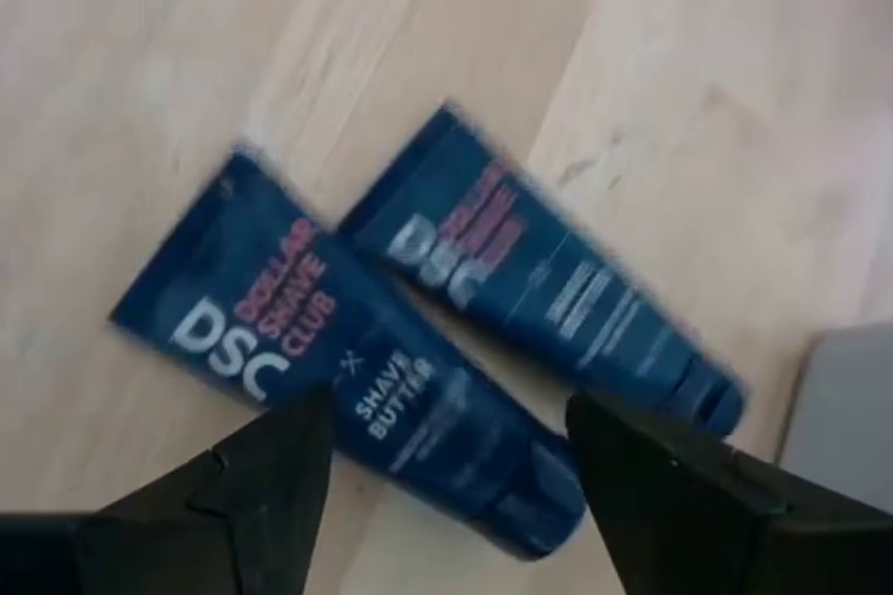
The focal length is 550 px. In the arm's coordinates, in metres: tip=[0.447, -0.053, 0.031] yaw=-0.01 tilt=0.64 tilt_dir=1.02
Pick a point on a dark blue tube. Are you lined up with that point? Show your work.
Dark blue tube: pixel (254, 300)
Spot straight below the gripper: (449, 402)
Error right in the image ≈ -0.038 m
Error up in the image ≈ 0.020 m
Image right, in the arm's axes = (cos(yaw), sin(yaw)) = (cos(-0.01), sin(-0.01)) = (1.000, -0.010)
Image up, in the arm's axes = (-sin(yaw), cos(yaw)) = (0.010, 1.000)
Move = error right × image right + error up × image up = -0.038 × (1.000, -0.010) + 0.020 × (0.010, 1.000) = (-0.038, 0.020) m
Target = tip + move = (0.447, -0.053) + (-0.038, 0.020) = (0.409, -0.033) m
Length of the move = √((-0.038)² + 0.020²) = 0.043 m
Lined up (within 0.02 m)? 0.043 ≥ 0.02, so no
